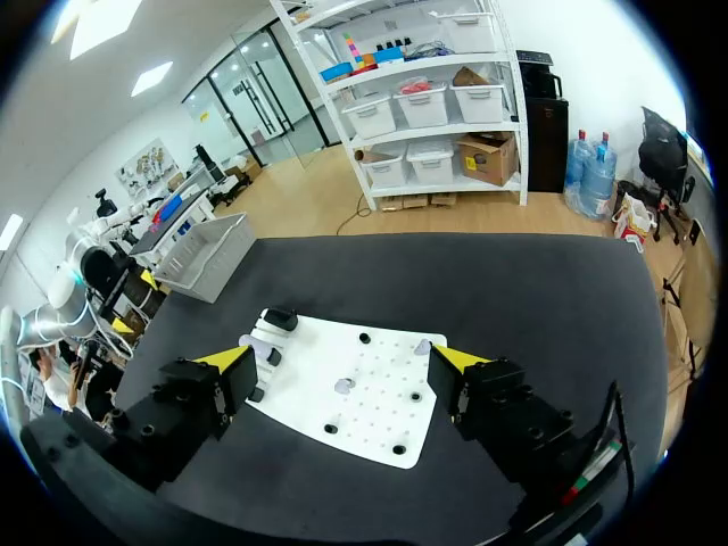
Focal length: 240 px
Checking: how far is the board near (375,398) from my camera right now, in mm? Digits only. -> 236
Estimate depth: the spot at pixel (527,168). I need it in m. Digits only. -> 1.094
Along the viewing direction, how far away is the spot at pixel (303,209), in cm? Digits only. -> 226.0
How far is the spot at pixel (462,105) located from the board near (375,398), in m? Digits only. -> 1.365
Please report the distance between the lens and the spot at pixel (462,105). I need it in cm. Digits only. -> 96.9
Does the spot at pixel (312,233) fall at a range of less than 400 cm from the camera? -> Yes
